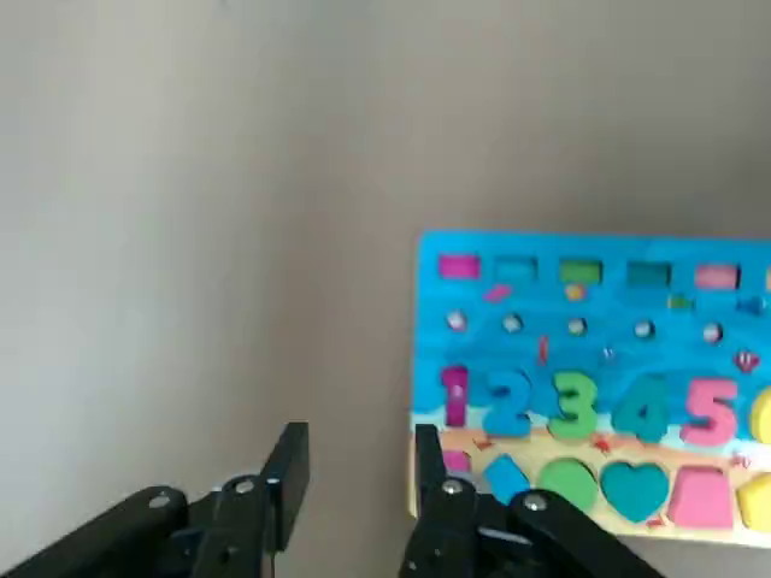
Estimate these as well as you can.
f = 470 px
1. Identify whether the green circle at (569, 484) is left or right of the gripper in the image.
right
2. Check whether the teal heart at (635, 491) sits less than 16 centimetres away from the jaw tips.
no
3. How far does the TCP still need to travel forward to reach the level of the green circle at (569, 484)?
approx. 0.12 metres
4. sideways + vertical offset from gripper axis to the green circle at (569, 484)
0.12 metres right and 0.08 metres down
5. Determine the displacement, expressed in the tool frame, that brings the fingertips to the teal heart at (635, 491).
0.15 metres right, 0.08 metres down and 0.11 metres forward
